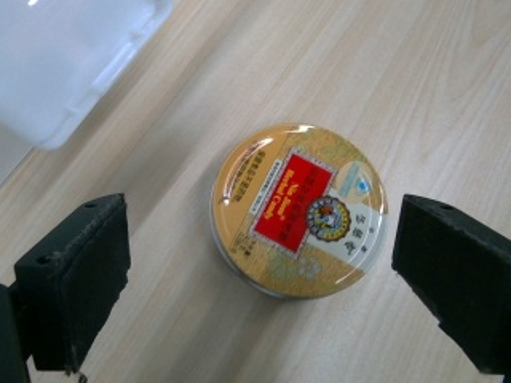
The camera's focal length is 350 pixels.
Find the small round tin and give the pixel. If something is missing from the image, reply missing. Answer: 297,209
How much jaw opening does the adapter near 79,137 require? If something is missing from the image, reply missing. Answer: missing
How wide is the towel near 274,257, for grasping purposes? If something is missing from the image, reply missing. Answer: missing
